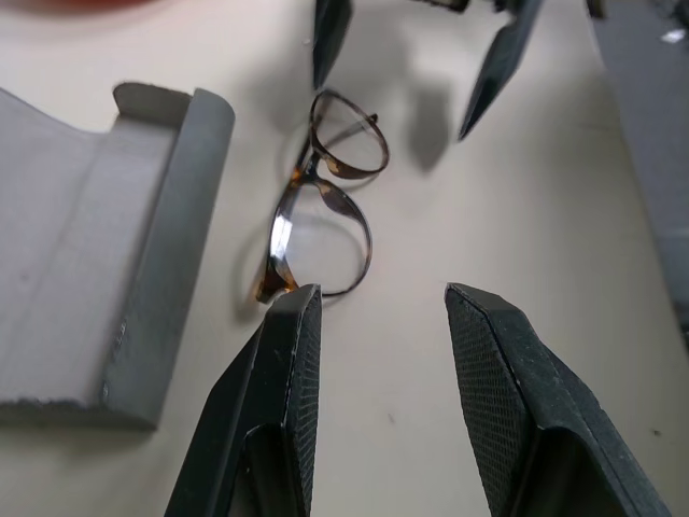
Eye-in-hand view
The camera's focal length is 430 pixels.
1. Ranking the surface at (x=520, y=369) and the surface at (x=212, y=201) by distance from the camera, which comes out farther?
The surface at (x=212, y=201).
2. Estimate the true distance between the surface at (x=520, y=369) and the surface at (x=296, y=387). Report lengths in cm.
3.6 cm.
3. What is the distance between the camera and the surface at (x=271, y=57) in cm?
25.6 cm.
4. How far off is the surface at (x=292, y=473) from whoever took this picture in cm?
6.4 cm.
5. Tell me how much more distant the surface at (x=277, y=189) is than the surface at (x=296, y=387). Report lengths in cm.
13.6 cm.
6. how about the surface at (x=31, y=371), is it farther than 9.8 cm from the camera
Yes.
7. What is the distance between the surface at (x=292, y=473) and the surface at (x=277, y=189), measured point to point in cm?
15.7 cm.
